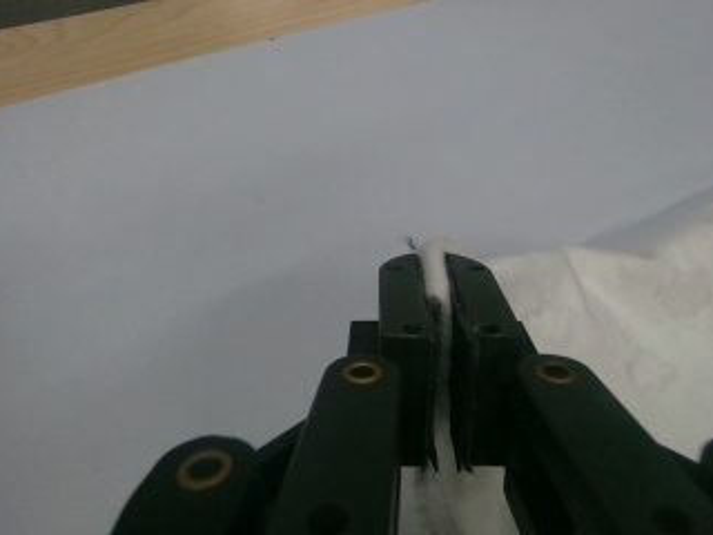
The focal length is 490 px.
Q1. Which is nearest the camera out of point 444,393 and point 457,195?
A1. point 444,393

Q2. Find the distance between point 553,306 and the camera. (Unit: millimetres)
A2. approx. 166 millimeters

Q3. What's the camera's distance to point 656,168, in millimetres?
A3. approx. 213 millimeters

